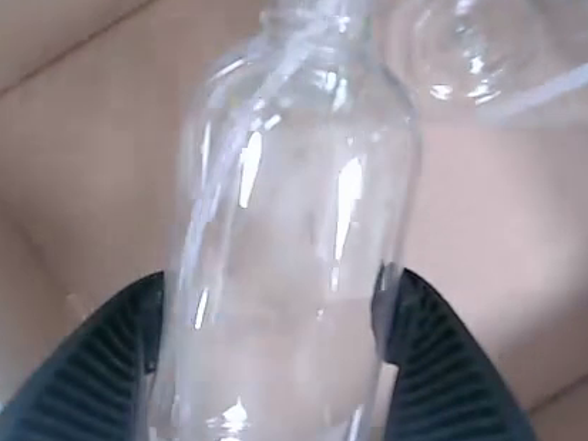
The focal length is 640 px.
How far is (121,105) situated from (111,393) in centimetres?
8.8

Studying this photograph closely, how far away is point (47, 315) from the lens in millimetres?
155

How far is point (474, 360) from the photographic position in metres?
0.107

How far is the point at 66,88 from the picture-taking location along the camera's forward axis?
0.535 ft

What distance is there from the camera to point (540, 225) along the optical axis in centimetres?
18.4

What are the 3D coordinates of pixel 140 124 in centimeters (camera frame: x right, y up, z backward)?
(-4.0, 2.5, -16.7)

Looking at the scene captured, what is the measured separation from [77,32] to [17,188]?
0.043m

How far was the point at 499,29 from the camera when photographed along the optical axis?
6.85 inches

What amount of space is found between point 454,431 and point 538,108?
0.370ft

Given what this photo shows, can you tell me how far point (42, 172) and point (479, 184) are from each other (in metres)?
0.117

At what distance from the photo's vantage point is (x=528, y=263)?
7.25 inches

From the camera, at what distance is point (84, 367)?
0.103 meters

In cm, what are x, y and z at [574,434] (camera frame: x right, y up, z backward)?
(7.6, -5.8, -17.7)

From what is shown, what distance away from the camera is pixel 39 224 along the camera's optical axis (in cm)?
16.5

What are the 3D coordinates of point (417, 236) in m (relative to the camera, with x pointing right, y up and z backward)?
(0.035, -0.005, -0.180)

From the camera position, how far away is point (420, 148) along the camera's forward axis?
0.173 metres

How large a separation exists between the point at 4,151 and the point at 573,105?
0.151 m

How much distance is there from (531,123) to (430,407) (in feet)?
0.351
